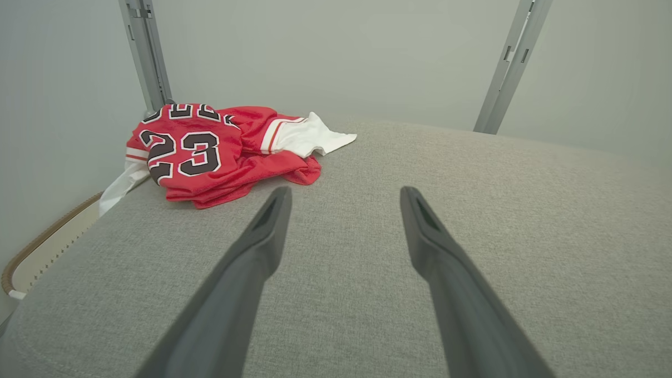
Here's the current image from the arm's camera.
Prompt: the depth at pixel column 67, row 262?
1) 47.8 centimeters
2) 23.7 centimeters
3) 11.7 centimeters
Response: 2

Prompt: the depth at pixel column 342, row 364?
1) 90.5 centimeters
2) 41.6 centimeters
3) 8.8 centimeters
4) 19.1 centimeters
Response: 4

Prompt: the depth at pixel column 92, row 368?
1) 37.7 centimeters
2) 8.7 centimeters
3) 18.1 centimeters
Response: 3

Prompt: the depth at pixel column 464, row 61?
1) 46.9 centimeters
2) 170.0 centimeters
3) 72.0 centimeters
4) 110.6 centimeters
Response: 3

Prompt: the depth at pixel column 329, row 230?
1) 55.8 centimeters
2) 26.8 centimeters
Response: 2

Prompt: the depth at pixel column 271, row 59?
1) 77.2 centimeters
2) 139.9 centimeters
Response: 1

